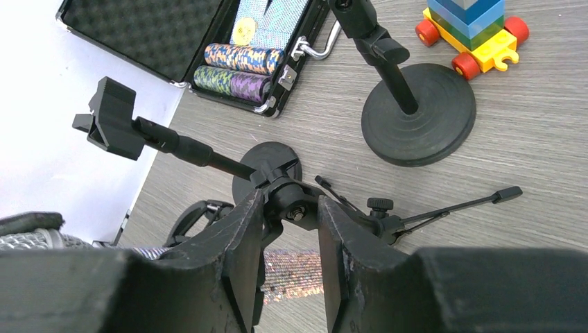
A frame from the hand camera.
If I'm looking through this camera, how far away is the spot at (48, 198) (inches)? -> 21.0 inches
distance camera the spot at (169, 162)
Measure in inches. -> 21.7 inches
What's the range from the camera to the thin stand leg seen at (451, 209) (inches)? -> 10.7 inches
